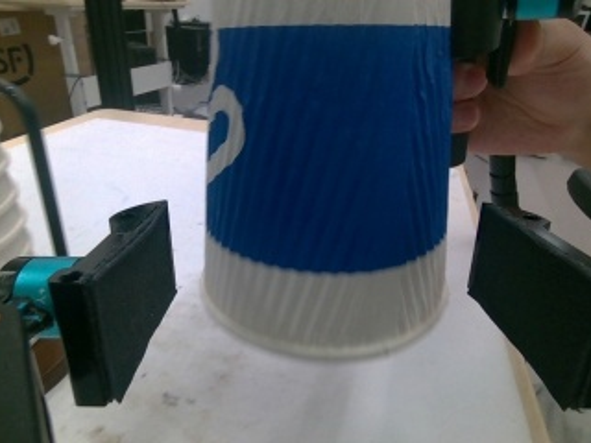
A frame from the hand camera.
**distance from camera to the spot at (383, 139)?**
Approx. 82 mm

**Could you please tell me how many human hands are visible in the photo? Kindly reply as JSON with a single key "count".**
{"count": 1}

**Who is nearer to the camera, the spot at (26, 32) or the spot at (329, 174)?**
The spot at (329, 174)

**Distance of the spot at (180, 30) from the lens?**
Approx. 3535 mm

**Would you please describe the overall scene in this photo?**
A blue and white ridged object, resembling a paper cup, is in the middle of the view between two black gripper jaws, above a white tabletop with a light wooden edge. A person's hand is holding a dark device at the right, and teal parts can be seen on both sides. In the background there is a cardboard box at the left, along with some dark and white furniture or equipment.

